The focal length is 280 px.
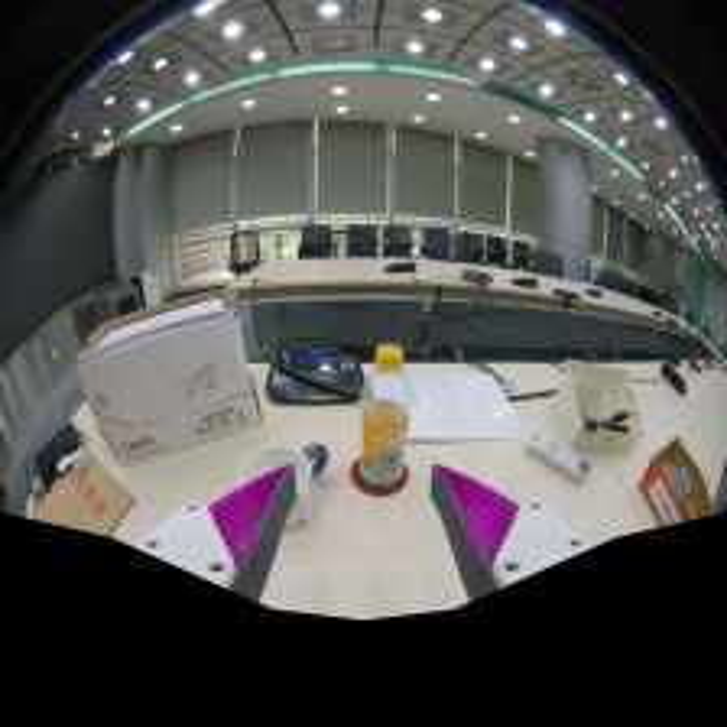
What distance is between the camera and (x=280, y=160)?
3.782 meters

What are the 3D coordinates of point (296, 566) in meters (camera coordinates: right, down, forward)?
(-0.082, 0.251, 0.274)

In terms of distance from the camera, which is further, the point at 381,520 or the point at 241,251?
the point at 241,251

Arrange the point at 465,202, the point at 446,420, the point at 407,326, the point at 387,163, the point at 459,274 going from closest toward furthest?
the point at 446,420 → the point at 459,274 → the point at 407,326 → the point at 387,163 → the point at 465,202

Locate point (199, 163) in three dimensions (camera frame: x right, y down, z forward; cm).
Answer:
(-289.7, -350.0, 336.1)

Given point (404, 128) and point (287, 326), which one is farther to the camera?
point (404, 128)

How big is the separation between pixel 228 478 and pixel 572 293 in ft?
7.388

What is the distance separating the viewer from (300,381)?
58.8 cm

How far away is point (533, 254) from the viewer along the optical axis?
290.7 centimetres

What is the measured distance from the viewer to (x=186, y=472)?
38.5cm

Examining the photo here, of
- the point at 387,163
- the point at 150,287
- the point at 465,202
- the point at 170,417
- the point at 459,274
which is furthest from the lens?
the point at 465,202

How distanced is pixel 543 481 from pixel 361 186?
16.973 ft

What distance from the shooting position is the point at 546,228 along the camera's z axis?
338.5 centimetres

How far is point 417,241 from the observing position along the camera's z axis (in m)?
5.017

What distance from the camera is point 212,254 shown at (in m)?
4.286

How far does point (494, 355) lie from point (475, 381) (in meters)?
1.619

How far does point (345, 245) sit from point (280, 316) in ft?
10.517

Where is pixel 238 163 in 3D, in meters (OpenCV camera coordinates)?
(-2.164, -3.426, 3.608)

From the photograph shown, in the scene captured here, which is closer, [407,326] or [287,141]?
[407,326]

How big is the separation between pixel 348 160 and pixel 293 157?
0.969 m

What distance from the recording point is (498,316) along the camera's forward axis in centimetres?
182.7

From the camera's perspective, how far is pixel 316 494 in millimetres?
379

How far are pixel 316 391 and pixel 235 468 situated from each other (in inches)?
9.26
